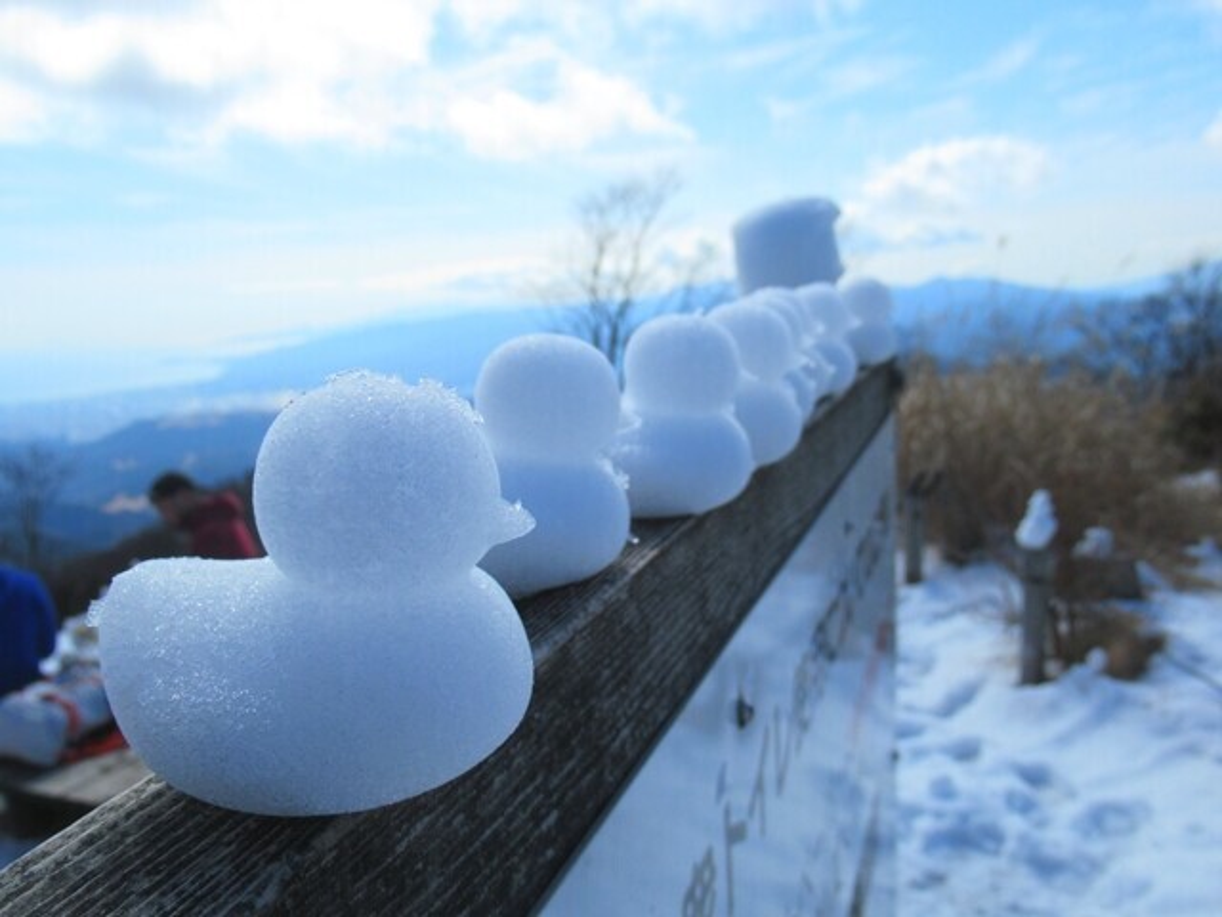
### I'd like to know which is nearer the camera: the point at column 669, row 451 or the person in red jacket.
point at column 669, row 451

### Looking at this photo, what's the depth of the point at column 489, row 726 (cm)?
149

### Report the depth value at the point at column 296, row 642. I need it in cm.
147

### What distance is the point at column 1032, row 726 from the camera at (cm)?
452

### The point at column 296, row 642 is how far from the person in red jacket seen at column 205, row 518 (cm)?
325

